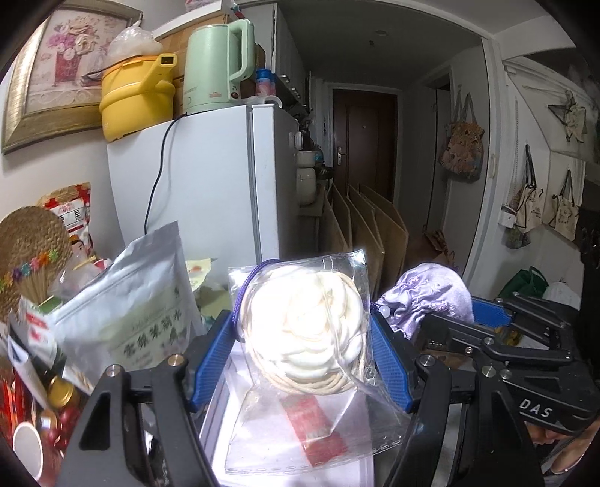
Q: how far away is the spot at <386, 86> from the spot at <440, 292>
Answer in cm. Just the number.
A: 337.0
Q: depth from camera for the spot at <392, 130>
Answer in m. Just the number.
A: 2.733
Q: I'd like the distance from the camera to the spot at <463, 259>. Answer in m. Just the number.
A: 1.351
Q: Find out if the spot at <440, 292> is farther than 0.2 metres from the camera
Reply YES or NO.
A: NO
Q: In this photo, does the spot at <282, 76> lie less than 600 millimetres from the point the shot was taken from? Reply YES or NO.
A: NO
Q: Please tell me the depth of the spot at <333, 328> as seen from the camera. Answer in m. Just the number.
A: 0.102
